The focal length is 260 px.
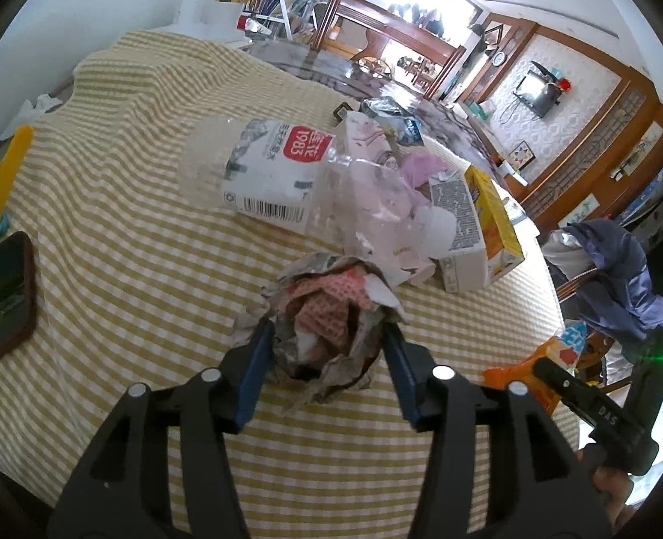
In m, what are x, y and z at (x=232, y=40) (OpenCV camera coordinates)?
(-0.173, -0.395, 0.301)

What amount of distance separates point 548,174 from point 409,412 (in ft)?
9.470

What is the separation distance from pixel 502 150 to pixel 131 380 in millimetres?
3357

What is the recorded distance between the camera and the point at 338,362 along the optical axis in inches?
3.84

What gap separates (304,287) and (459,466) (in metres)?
0.083

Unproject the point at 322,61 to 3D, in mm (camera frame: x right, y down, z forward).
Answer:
(-19, -450, 442)

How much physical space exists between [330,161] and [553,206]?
8.663 ft

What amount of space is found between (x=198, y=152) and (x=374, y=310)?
0.123m

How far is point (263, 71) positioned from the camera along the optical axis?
303mm

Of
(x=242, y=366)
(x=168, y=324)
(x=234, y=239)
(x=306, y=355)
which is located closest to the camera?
(x=242, y=366)

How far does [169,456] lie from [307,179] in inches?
6.30

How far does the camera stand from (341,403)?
5.44 inches

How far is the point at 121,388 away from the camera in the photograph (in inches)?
3.64

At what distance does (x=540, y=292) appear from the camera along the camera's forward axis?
303 mm

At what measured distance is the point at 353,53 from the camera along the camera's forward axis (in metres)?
0.587

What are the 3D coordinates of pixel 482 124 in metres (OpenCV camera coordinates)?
(1.991, -1.864, 2.654)

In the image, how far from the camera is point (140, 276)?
126 millimetres

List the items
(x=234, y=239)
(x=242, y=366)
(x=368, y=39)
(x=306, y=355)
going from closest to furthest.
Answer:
(x=242, y=366) < (x=306, y=355) < (x=234, y=239) < (x=368, y=39)

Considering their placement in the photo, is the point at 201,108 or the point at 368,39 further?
the point at 368,39

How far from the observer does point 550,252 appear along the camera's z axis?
660mm

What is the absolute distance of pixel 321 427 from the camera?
0.417 ft

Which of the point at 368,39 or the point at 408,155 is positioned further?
the point at 368,39
